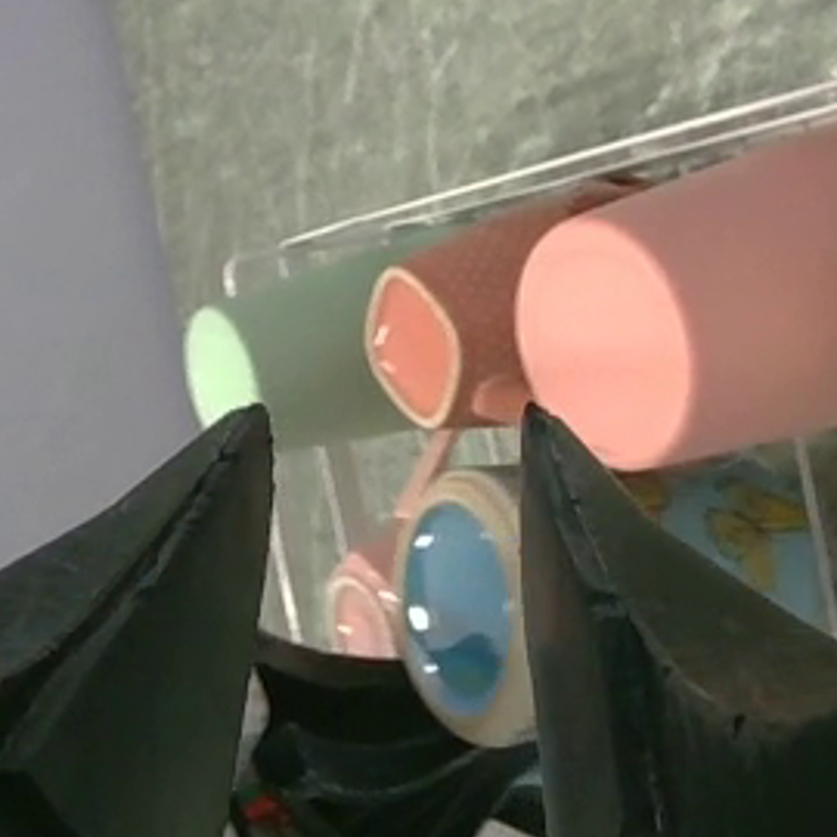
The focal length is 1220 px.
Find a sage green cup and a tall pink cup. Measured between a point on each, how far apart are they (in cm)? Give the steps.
Sage green cup: at (280, 348), depth ~ 44.9 cm
Tall pink cup: at (708, 317), depth ~ 26.1 cm
Offset across the image ~ 11.6 cm
Depth offset = 44.9 - 26.1 = 18.8 cm
Distance = sqrt(offset across the image**2 + depth offset**2) = sqrt(11.6**2 + 18.8**2) = 22.1 cm
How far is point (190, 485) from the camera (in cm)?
11.7
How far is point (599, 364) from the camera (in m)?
0.283
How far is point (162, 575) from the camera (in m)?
0.095
